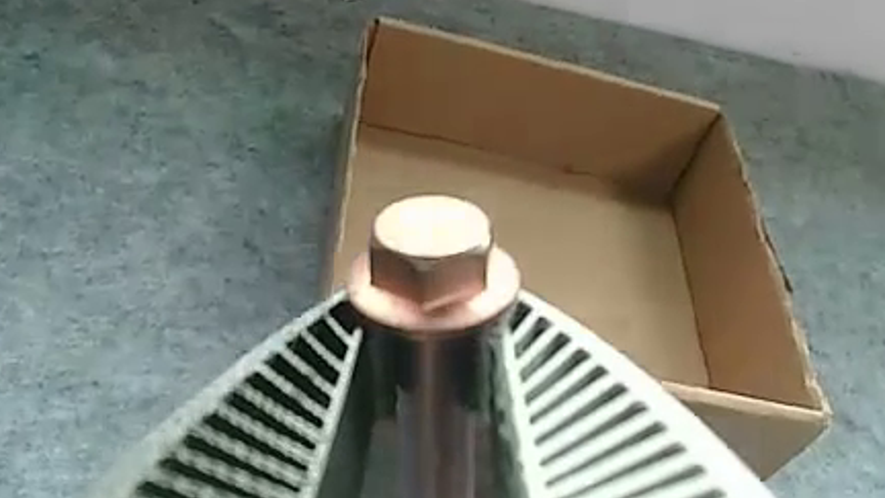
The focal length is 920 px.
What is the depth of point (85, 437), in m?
0.256
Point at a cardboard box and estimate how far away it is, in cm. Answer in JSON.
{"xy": [609, 179], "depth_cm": 40.5}
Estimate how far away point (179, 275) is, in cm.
30.4
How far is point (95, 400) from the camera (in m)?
0.265
